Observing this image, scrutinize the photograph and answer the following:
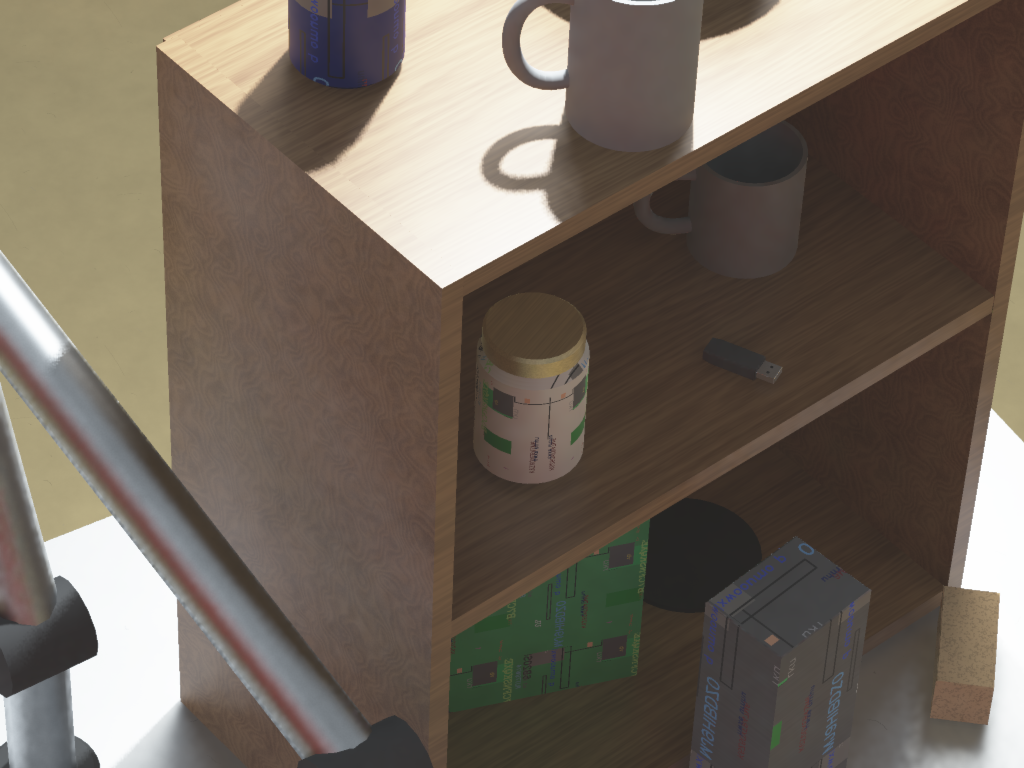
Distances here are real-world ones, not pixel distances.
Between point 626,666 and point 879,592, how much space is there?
18.9cm

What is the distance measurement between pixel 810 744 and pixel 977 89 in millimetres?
423

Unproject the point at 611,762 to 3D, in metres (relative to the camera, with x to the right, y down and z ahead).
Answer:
(0.063, 0.240, 2.535)

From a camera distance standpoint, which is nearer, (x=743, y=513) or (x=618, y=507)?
(x=618, y=507)

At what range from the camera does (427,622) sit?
2.248 metres

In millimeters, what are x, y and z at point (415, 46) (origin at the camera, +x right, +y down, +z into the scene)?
(-53, -186, 2201)

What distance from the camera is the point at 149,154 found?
13.776 feet

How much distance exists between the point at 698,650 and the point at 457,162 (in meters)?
0.574

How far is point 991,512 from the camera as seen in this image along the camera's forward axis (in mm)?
2723

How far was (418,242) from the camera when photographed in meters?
2.087

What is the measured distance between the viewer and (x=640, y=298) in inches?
96.55

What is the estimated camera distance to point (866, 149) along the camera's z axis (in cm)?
250.2

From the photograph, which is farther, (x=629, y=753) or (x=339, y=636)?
(x=629, y=753)

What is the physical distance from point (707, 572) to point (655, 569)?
3.5 centimetres

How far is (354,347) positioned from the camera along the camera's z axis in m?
2.168

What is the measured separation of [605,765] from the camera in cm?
253.3

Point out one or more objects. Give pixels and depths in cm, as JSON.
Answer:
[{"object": "coaster", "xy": [696, 554], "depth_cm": 266.0}, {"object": "jar", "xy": [531, 388], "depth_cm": 227.4}]
